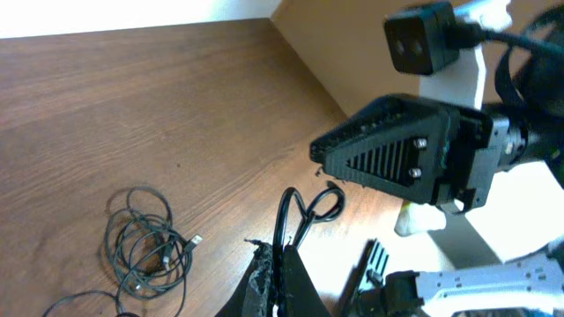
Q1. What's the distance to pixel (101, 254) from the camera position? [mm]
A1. Looks like 380mm.

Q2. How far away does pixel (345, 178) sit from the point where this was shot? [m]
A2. I'd say 0.189m.

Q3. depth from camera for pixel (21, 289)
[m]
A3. Looks like 0.319m.

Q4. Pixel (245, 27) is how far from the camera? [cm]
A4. Looks like 88.6cm.

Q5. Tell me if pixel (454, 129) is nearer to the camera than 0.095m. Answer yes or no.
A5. no

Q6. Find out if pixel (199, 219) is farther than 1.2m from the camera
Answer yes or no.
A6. no

